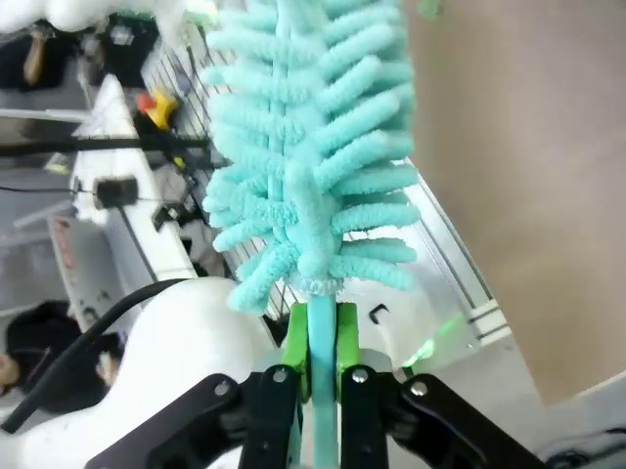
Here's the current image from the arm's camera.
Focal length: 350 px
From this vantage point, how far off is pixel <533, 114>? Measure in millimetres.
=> 277mm
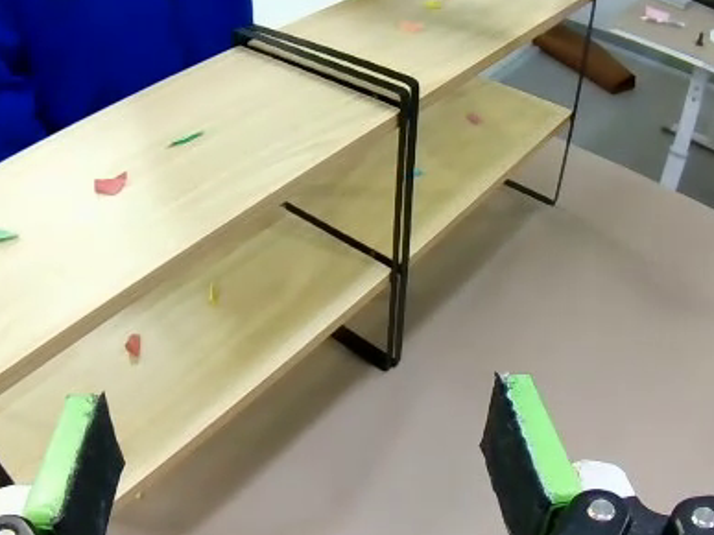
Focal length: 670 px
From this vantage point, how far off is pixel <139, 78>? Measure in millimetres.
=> 771mm
